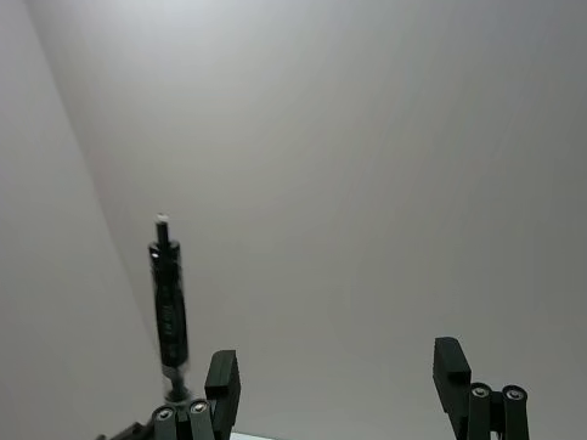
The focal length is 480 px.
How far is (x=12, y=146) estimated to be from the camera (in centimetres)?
76.2

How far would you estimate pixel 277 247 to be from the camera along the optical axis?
698 millimetres

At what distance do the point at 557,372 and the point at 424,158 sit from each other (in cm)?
27.4

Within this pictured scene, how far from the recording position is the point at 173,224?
0.82m

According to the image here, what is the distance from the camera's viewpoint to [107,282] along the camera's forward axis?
0.90 meters

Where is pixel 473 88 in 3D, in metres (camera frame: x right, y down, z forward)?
(0.180, -0.132, 0.465)

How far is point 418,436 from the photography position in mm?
655

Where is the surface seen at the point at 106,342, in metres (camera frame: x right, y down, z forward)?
(-0.339, 0.222, 0.891)

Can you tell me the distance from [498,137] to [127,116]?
582mm

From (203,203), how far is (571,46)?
53.6cm

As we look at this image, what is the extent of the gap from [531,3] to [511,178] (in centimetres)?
16.3

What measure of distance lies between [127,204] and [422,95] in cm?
59.4

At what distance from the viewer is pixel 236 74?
63.4 centimetres

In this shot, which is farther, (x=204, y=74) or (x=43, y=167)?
(x=43, y=167)

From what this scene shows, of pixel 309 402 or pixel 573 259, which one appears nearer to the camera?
pixel 573 259

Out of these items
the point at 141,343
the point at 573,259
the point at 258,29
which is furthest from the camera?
the point at 141,343

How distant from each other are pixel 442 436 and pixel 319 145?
1.378 ft

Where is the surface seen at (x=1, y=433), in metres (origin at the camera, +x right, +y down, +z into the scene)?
(-0.426, 0.312, 0.724)

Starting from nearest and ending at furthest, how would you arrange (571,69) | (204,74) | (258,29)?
1. (571,69)
2. (258,29)
3. (204,74)

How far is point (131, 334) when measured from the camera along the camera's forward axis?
939mm

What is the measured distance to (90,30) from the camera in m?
0.76

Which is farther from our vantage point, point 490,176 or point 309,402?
point 309,402

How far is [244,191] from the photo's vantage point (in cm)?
69.8
